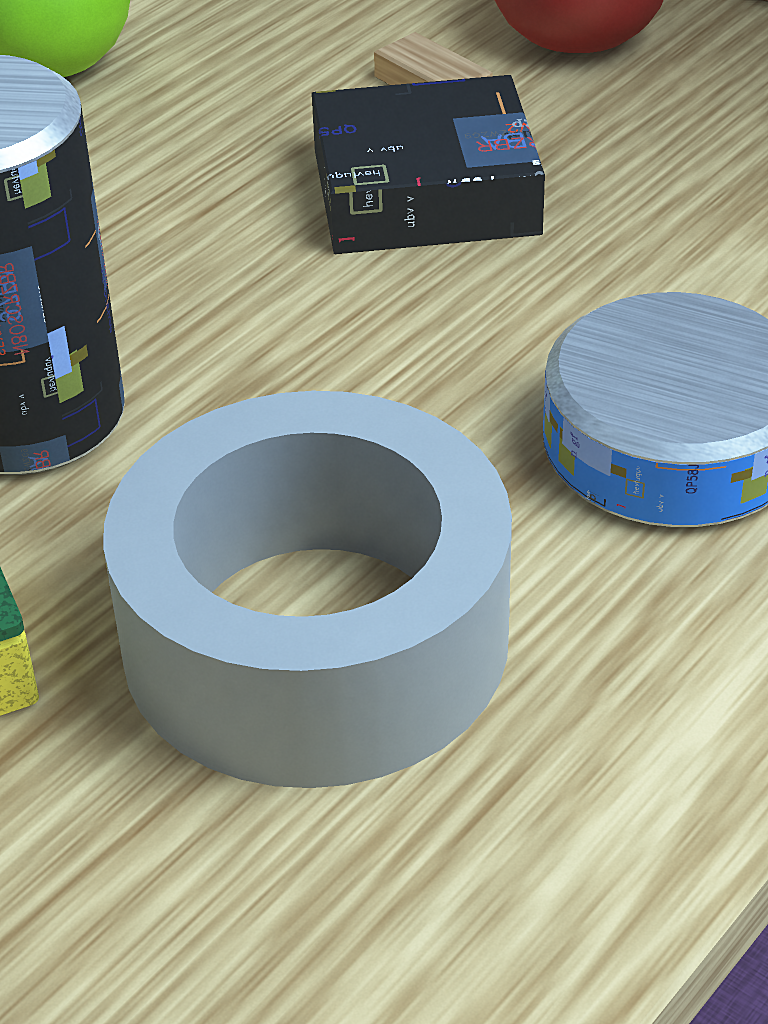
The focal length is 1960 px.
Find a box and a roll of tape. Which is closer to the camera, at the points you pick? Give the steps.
Box: at (427, 164), depth ≈ 72.2 cm
Roll of tape: at (320, 668), depth ≈ 51.1 cm
Compare the depths: 51.1 < 72.2
Answer: roll of tape
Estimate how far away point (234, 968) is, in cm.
50.0
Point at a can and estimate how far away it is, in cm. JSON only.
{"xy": [662, 409], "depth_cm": 60.4}
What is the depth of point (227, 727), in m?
0.53
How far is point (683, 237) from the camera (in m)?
0.73
